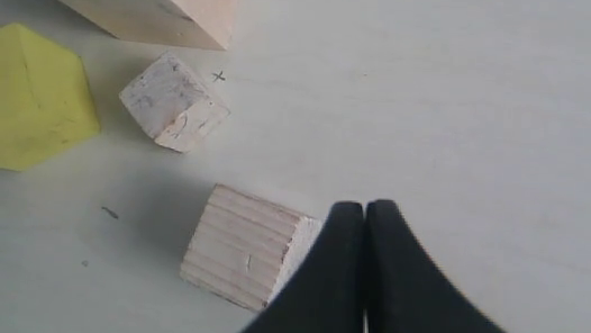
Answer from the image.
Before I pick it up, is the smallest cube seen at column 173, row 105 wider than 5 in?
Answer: no
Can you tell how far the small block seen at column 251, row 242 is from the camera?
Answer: 10.9 in
